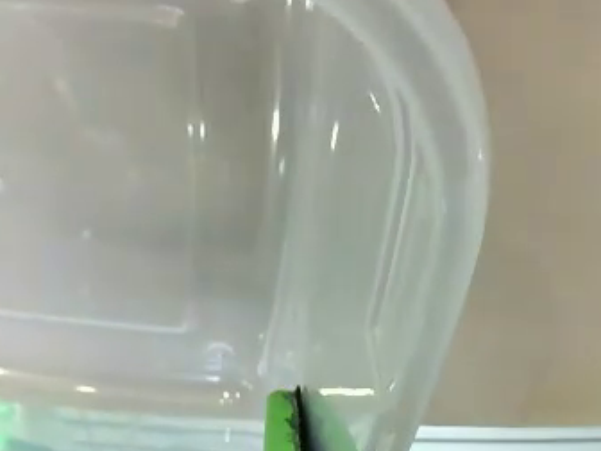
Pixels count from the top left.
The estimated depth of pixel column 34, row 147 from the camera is 16.7cm.
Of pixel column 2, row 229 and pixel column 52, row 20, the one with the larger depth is pixel column 2, row 229.
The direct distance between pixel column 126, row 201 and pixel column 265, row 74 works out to 5.5cm.
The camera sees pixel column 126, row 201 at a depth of 17.6cm.
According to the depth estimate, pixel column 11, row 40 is 15.0cm from the camera.
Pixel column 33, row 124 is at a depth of 16.3cm.
